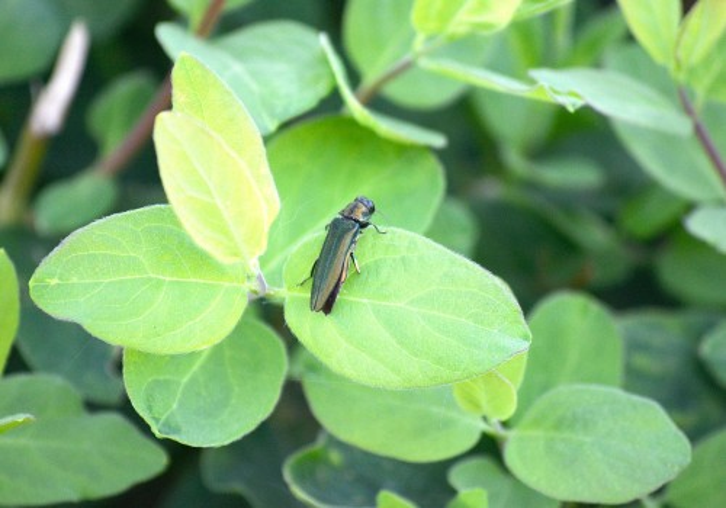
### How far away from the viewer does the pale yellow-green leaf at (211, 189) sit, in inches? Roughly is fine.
Around 6in.

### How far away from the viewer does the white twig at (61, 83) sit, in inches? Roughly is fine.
Around 8in.

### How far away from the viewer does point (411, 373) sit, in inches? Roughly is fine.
Around 6in.

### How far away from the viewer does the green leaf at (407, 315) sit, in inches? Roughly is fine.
Around 6in.

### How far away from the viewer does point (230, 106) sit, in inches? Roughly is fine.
Around 6in.

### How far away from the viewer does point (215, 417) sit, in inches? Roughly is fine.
Around 6in.

